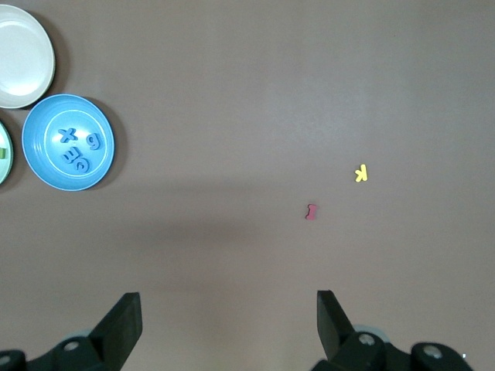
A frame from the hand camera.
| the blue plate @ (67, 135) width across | 7.6 inches. |
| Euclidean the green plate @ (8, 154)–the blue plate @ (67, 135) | 5.5 inches. |
